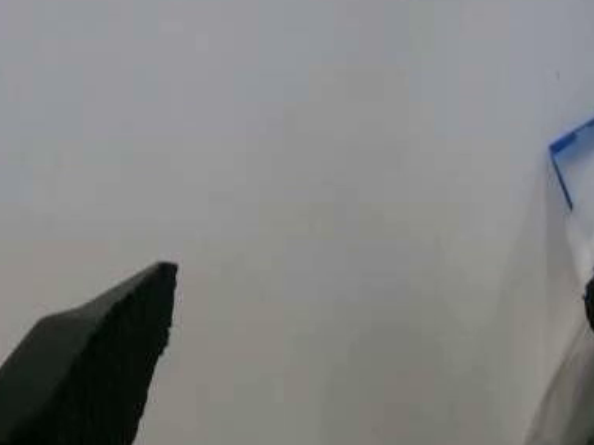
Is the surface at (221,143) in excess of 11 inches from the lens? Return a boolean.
True

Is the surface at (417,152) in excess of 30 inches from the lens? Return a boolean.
False

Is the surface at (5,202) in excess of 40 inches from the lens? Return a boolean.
False

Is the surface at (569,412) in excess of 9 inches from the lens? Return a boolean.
True

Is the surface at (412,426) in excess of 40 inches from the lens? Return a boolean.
False

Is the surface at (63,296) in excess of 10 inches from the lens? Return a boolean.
True

